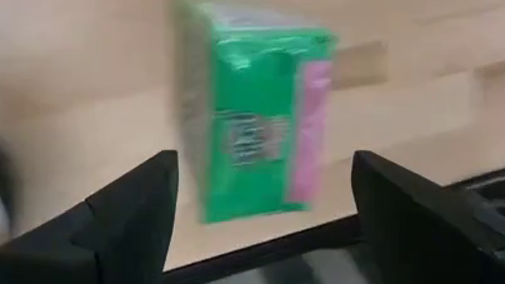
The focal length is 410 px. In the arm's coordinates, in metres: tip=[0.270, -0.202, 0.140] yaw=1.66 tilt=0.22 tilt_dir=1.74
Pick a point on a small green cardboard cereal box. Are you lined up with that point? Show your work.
Small green cardboard cereal box: at (250, 109)
Spot straight below the gripper: (243, 125)
Gap right in the image ≈ 0.003 m
Gap up in the image ≈ 0.007 m
Image right, in the arm's axes = (cos(yaw), sin(yaw)) = (cos(1.66), sin(1.66)) = (-0.089, 0.996)
Image up, in the arm's axes = (-sin(yaw), cos(yaw)) = (-0.996, -0.089)
Move = gap right × image right + gap up × image up = 0.003 × (-0.089, 0.996) + 0.007 × (-0.996, -0.089) = (-0.007, 0.002) m
Target = tip + move = (0.270, -0.202) + (-0.007, 0.002) = (0.263, -0.200) m
Distance to move = √((-0.007)² + 0.002²) = 0.007 m
Lined up (within 0.02 m)? 0.007 < 0.02, so yes
